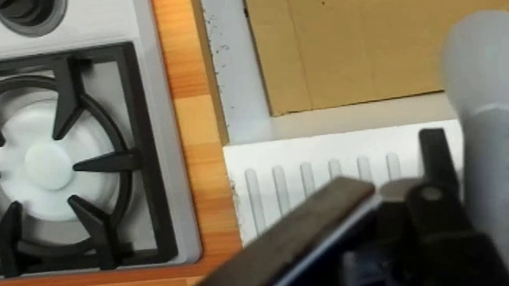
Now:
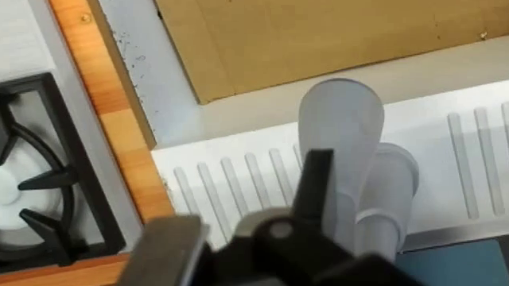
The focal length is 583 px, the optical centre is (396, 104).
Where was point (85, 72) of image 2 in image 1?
[168, 49]
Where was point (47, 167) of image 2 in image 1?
[109, 148]
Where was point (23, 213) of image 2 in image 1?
[72, 199]
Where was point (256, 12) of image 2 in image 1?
[349, 18]
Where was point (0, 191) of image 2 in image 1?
[50, 174]
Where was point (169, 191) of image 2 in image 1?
[235, 196]
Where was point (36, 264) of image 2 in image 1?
[74, 266]
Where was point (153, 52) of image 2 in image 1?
[236, 46]
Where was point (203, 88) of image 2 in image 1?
[279, 99]
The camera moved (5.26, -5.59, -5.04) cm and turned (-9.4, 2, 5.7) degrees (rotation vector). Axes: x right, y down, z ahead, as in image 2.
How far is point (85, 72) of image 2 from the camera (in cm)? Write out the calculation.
Same point in image 1: (168, 49)
Lens distortion: small
Without the rotation = (168, 49) rotated by (9.4, -2, -5.7) degrees = (128, -26)
Disparity in y = -26 − 72 = -98 px
Pixels from centre = -26 − 104 = -130 px
Depth = (focal length × move down − pixels from centre × move ahead) ÷ disparity = (583 × (-5.59) − (-130) × (-5.04)) ÷ (-98) = (-3258.97 − 655.2) ÷ (-98) = -3914.17 ÷ (-98) = 39.9 cm
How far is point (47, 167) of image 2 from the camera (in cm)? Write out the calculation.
Same point in image 1: (109, 148)
Lens distortion: small
Without the rotation = (109, 148) rotated by (9.4, -2, -5.7) degrees = (85, 82)
Disparity in y = 82 − 167 = -85 px
Pixels from centre = 82 − 104 = -22 px
Depth = (focal length × move down − pixels from centre × move ahead) ÷ disparity = (583 × (-5.59) − (-22) × (-5.04)) ÷ (-85) = (-3258.97 − 110.88) ÷ (-85) = -3369.85 ÷ (-85) = 39.6 cm
